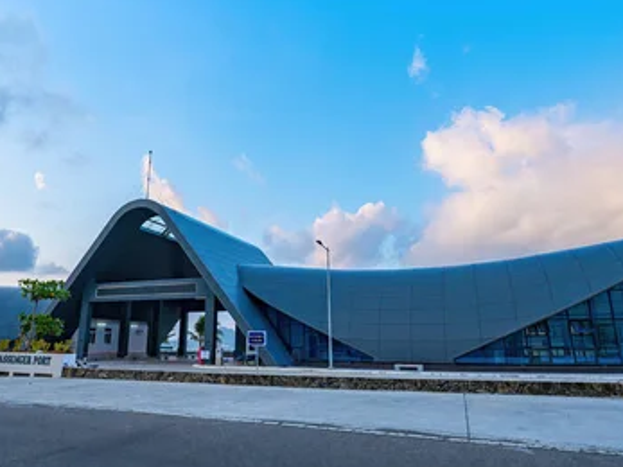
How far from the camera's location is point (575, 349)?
39098 millimetres

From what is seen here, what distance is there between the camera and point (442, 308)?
43.3 m

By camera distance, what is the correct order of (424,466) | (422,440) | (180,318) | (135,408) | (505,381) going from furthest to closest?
(180,318) > (505,381) > (135,408) > (422,440) > (424,466)

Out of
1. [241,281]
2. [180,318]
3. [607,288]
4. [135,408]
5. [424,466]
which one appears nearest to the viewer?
[424,466]

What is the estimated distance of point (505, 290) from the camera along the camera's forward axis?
42.4 meters

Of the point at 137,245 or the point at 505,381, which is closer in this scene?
the point at 505,381

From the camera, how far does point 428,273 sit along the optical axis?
1853 inches

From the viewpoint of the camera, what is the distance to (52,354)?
2688cm

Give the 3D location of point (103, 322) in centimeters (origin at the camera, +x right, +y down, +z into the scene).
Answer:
(-2422, 1042, 5420)

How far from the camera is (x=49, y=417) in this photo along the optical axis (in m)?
11.4

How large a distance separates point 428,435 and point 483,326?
3424 cm

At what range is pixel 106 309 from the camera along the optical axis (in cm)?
5554

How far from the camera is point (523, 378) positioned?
60.4 feet

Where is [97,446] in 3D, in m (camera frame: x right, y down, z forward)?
(-3.70, 3.68, 8.11)

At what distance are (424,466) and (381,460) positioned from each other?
0.64 meters

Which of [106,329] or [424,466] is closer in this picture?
[424,466]

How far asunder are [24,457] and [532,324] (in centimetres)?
3948

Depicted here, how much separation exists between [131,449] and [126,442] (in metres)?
0.68

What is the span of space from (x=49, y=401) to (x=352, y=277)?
3665 cm

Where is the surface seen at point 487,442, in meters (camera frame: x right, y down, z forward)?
(2.97, 3.60, 8.58)

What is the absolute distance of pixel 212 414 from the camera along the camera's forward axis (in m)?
12.0

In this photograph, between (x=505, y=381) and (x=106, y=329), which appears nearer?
(x=505, y=381)

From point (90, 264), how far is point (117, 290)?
4279 mm
